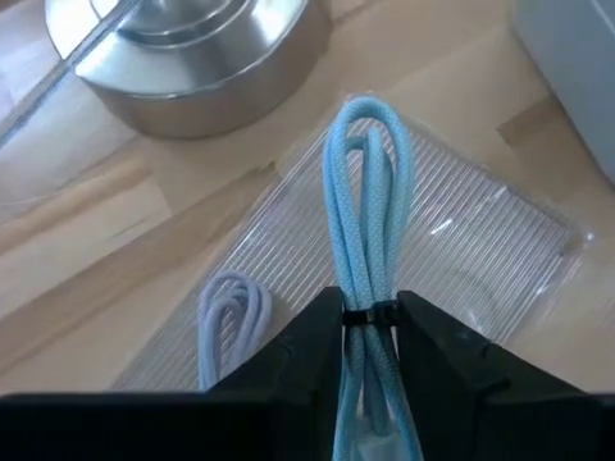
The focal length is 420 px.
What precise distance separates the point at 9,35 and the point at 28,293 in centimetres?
14.5

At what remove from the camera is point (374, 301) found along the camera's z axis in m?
0.10

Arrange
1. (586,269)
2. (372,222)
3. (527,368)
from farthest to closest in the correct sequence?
(586,269)
(372,222)
(527,368)

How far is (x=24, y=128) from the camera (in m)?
0.22

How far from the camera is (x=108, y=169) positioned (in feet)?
0.68

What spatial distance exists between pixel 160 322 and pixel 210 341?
0.097ft

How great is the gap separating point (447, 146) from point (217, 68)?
10.3 cm

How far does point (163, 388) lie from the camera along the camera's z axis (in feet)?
0.58

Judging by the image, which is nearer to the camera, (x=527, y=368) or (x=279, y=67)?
(x=527, y=368)

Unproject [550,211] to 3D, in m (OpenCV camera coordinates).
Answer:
(0.100, -0.008, 0.165)

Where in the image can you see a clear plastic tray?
[481,243]

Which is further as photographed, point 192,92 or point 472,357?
point 192,92

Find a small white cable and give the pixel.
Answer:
(232, 319)

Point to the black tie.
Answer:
(359, 318)

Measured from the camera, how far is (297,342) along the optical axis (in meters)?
0.07

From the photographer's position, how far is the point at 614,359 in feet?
0.49

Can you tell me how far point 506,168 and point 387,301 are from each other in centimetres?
10.7

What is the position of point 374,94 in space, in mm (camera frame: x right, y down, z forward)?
(31, -63, 190)

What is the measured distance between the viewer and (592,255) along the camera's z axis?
0.522 ft

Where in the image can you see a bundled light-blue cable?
(365, 179)

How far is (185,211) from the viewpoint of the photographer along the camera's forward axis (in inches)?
7.65
